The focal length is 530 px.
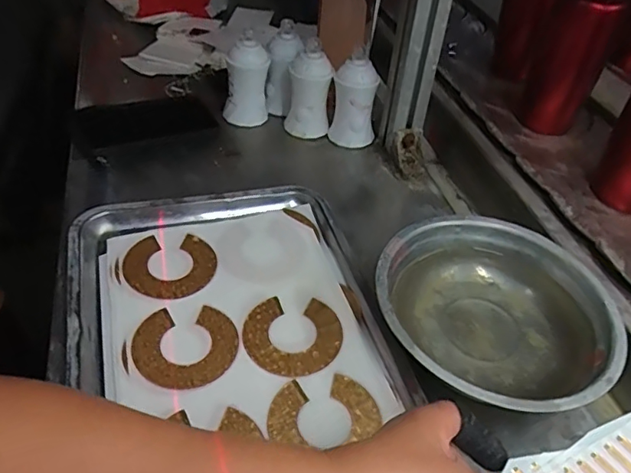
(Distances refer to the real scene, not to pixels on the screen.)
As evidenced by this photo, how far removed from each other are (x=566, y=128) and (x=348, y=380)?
0.508 metres

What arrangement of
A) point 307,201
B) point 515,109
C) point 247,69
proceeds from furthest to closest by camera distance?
point 515,109, point 247,69, point 307,201

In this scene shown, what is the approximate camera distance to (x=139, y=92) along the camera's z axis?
770 millimetres

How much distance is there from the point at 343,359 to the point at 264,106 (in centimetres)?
38.8

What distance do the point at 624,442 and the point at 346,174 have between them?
427 millimetres

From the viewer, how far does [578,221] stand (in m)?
0.567

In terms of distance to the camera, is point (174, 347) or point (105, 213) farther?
point (105, 213)

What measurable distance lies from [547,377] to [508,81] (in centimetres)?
53.6

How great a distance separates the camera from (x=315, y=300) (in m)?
0.488

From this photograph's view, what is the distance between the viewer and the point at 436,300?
0.498 meters

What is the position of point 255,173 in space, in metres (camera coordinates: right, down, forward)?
(-0.077, -0.081, 0.686)

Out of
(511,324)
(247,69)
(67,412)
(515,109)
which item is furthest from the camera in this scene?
(515,109)

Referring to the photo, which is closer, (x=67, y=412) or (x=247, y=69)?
(x=67, y=412)

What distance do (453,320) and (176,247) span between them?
0.895 ft

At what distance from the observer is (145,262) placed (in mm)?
501

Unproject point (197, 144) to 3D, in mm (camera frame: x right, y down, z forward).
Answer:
(-150, -117, 678)

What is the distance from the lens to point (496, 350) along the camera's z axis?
1.530ft

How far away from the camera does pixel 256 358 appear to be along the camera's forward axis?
440mm

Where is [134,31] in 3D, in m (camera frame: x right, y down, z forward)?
(-0.294, -0.333, 0.868)

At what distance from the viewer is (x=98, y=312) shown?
44.6cm

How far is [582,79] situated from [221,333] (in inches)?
21.47

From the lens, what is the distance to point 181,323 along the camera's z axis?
46.0 centimetres
